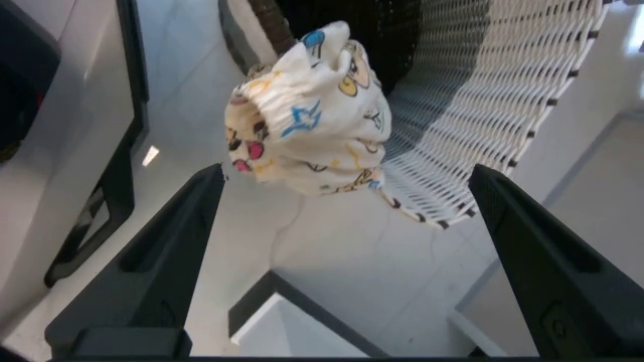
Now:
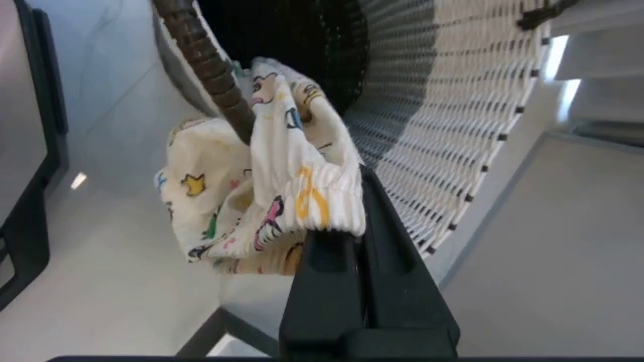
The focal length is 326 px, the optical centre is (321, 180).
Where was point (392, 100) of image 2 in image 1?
[442, 71]
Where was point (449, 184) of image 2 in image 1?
[493, 150]
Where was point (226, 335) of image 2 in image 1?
[276, 294]
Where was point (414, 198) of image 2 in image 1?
[457, 165]
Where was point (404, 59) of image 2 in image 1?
[455, 30]
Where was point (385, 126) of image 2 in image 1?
[433, 97]
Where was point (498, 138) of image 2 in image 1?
[547, 103]
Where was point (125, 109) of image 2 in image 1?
[193, 84]
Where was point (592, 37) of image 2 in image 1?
out of view
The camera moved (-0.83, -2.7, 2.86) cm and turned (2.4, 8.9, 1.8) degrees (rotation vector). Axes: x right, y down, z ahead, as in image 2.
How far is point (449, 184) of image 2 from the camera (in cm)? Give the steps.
Same point in image 1: (493, 150)
Lens distortion: small
Without the rotation = (493, 150) rotated by (-2.4, -8.9, -1.8) degrees = (432, 161)
Parallax in y = 161 - 184 = -23 px
Pixels from centre = 161 - 180 = -19 px
Depth = (focal length × move down - pixels from centre × move ahead) / parallax = (326 × (-2.7) - (-19) × 2.86) / (-23) = (-880.2 - (-54.34)) / (-23) = -825.86 / (-23) = 35.9 cm
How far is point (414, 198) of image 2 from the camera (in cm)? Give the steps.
Same point in image 1: (457, 165)
Lens distortion: small
Without the rotation = (457, 165) rotated by (-2.4, -8.9, -1.8) degrees = (400, 176)
Parallax in y = 176 - 198 = -22 px
Pixels from centre = 176 - 180 = -4 px
Depth = (focal length × move down - pixels from centre × move ahead) / parallax = (326 × (-2.7) - (-4) × 2.86) / (-22) = (-880.2 - (-11.44)) / (-22) = -868.76 / (-22) = 39.5 cm
